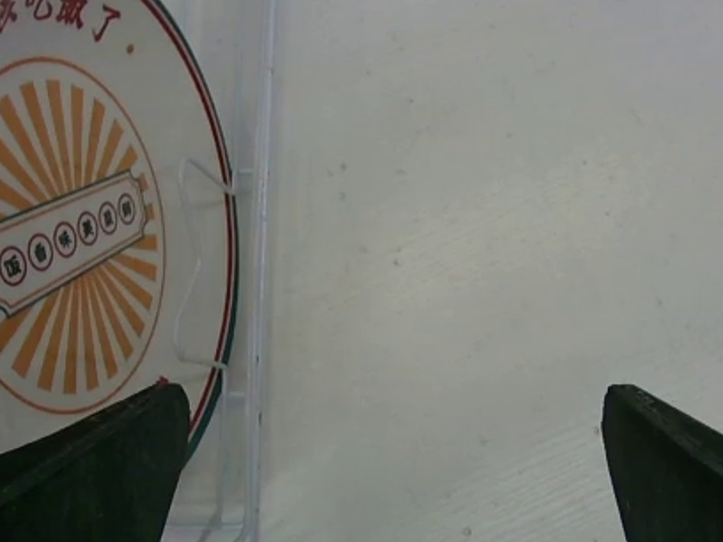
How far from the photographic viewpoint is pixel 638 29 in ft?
1.274

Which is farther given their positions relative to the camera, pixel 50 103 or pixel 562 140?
pixel 562 140

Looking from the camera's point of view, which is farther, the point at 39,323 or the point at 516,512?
the point at 516,512

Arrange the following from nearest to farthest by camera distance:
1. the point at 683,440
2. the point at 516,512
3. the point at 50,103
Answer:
the point at 683,440 → the point at 50,103 → the point at 516,512

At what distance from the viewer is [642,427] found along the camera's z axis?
11.9cm

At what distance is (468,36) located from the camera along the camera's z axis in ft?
1.267

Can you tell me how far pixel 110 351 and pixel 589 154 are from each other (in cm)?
26.2

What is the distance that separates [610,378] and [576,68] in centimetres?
17.2

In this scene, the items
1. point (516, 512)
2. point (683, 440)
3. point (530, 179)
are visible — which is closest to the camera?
point (683, 440)

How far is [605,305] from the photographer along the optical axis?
36.1 centimetres

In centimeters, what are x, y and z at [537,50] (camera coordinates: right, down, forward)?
(9.8, -12.2, 38.5)

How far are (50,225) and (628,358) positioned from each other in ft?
0.912

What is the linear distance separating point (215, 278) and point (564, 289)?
0.587ft

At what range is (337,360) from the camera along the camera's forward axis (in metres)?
0.355

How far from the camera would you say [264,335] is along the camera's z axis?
0.356 metres

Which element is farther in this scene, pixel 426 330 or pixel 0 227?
pixel 426 330

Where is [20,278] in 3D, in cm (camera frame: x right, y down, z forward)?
(-10.5, 0.3, 22.3)

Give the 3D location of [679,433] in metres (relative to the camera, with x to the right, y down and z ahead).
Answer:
(0.052, 0.026, 0.106)

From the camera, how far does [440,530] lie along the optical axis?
0.340m

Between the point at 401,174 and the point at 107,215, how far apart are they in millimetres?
160

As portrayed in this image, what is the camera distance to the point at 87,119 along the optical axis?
0.838 ft

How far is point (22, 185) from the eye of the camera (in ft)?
0.739

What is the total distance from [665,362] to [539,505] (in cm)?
10.2
